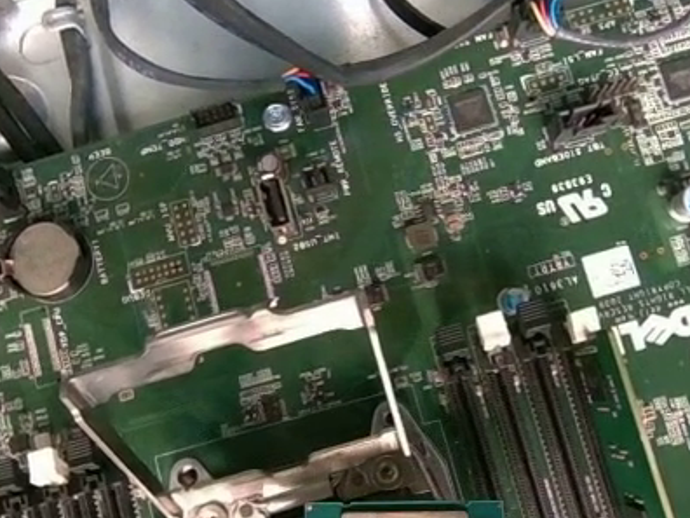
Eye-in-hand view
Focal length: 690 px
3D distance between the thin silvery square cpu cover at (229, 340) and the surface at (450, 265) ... 6 centimetres
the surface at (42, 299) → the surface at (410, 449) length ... 11 centimetres
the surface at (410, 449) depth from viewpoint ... 17 centimetres
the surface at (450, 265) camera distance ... 18 centimetres
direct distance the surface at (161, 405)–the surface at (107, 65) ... 11 centimetres
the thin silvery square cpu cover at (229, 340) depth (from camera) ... 18 centimetres
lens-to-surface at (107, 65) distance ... 22 centimetres
